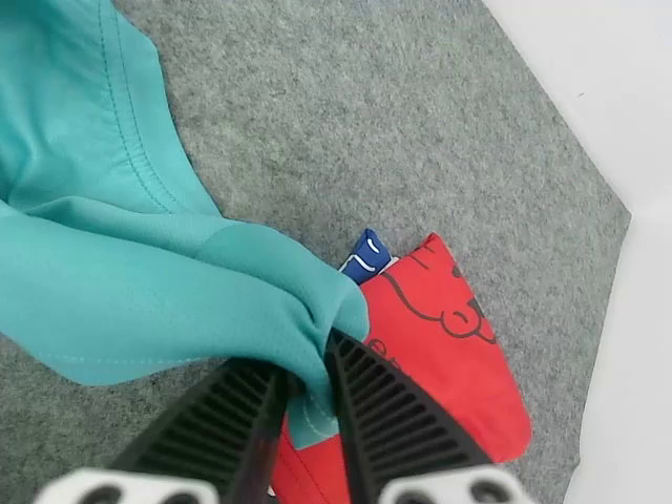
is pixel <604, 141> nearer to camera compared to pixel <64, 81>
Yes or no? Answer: No
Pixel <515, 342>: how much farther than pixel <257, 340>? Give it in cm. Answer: Around 30.9 cm deeper.
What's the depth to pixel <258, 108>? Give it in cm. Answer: I'd estimate 28.1 cm.
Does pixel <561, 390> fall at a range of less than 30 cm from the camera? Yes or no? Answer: No
